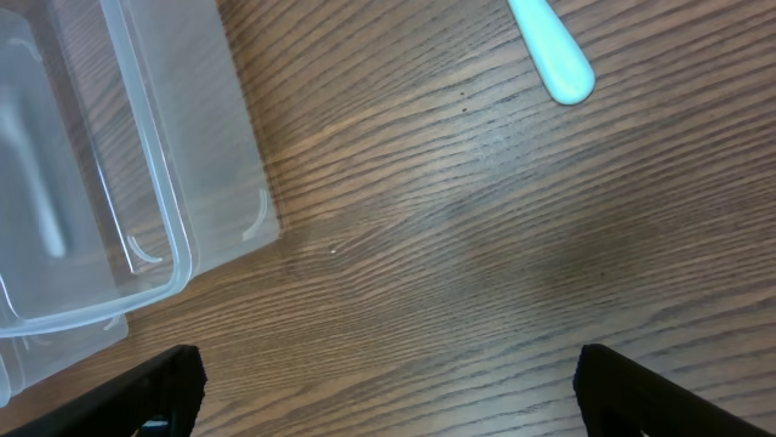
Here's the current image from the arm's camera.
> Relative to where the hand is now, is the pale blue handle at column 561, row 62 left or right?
right
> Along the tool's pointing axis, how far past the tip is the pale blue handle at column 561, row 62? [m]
0.144 metres
